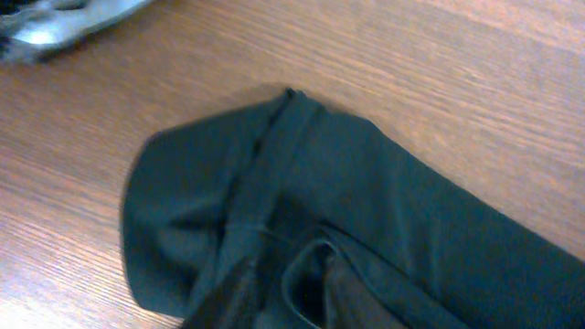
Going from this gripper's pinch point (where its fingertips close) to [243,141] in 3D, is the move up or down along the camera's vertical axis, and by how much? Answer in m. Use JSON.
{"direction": "up", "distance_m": 0.049}

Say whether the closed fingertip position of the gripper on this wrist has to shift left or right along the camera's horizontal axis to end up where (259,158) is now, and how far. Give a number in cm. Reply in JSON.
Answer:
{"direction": "left", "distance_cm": 2.0}

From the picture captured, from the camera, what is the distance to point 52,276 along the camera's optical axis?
7.10 inches

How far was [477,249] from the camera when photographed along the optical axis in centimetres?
19.4

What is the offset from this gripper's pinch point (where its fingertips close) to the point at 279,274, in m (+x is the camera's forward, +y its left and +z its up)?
(0.076, 0.007, -0.029)

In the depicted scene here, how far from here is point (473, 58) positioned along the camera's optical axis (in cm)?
24.8

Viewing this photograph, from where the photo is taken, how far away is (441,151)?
0.222m

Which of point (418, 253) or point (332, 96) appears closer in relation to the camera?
point (418, 253)

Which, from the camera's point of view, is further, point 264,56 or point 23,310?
point 264,56

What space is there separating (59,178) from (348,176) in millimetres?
193

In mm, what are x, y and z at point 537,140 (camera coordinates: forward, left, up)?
(229, -190, 19)

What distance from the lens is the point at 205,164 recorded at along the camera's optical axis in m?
0.188

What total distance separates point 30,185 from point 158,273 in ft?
0.359

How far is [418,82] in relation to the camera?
238 mm

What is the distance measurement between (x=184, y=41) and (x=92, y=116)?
89 mm

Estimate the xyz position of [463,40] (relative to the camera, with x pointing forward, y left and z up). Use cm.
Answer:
(25.3, -14.7, 10.7)

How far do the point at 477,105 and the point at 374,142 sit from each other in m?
0.102

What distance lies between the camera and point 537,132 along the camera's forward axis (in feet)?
0.758

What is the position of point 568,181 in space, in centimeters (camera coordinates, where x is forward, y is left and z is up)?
(22.1, -20.7, -1.2)

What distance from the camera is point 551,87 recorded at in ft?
0.799

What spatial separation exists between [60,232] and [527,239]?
0.310 m

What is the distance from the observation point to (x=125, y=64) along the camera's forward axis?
8.92 inches

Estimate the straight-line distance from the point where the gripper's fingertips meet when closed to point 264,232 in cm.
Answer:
8.0

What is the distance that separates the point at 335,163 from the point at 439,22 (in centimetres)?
17.3

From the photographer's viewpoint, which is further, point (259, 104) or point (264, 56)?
point (264, 56)
